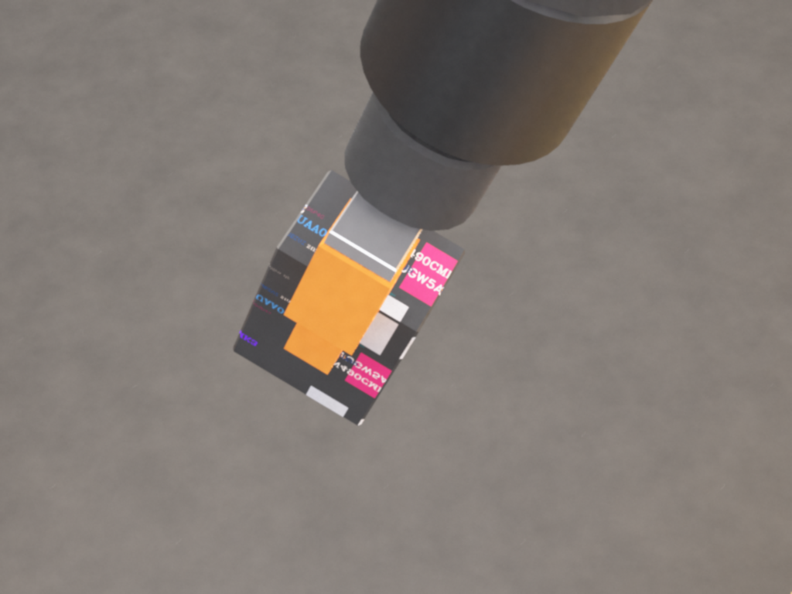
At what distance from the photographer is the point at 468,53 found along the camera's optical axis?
1.411 ft

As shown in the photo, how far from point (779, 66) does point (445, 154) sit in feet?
6.145

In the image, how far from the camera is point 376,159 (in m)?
0.470

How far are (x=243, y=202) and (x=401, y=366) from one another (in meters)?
0.341

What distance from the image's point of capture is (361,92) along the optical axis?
2222 millimetres

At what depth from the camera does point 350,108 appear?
2.199 metres

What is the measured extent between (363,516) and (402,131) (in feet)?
4.284

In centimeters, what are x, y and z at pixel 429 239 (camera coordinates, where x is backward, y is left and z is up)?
(-54.1, -1.1, 1.9)

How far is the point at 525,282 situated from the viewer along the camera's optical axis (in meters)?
1.969

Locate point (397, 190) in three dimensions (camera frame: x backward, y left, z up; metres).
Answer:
(-0.472, -0.001, 0.030)

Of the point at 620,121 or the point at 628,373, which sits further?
the point at 620,121

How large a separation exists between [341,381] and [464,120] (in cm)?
14.6

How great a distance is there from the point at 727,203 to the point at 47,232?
2.757ft

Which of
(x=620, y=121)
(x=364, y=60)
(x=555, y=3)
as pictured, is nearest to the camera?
(x=555, y=3)

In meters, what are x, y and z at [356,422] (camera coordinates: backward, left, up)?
(-0.580, 0.014, -0.044)

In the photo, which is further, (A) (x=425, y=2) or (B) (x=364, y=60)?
(B) (x=364, y=60)

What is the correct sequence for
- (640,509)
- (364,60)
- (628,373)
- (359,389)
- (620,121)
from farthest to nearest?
(620,121)
(628,373)
(640,509)
(359,389)
(364,60)

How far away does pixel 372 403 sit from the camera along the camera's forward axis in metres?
0.566

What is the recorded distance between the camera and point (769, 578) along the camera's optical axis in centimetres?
167.3

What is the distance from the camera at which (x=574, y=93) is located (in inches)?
17.49

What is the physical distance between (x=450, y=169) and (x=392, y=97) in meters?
0.026

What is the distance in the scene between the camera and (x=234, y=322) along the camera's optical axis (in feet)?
6.339

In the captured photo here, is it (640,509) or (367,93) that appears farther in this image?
(367,93)
